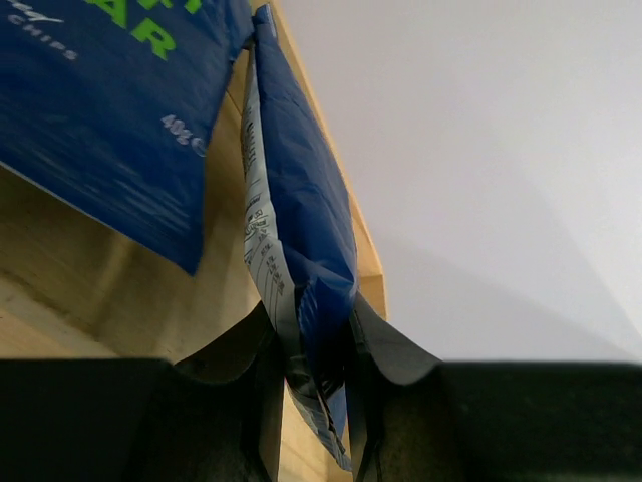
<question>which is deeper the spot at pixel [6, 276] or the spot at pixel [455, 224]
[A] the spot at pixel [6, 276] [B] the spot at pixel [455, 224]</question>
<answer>B</answer>
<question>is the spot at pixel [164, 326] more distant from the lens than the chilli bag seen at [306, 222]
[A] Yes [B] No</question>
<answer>A</answer>
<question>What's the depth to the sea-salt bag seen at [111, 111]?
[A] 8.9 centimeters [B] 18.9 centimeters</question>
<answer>A</answer>
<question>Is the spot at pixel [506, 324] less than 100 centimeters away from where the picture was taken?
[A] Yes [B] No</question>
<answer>A</answer>
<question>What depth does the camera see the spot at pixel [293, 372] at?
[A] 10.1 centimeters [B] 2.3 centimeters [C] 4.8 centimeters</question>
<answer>A</answer>
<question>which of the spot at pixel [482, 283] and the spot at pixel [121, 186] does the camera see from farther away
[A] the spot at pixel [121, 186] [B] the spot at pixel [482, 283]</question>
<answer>B</answer>
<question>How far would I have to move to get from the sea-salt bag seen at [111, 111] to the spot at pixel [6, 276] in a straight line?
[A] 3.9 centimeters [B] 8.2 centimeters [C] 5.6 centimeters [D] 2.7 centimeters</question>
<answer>C</answer>
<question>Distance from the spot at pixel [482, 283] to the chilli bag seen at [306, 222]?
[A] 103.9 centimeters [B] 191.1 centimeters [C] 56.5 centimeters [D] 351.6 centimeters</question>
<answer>C</answer>
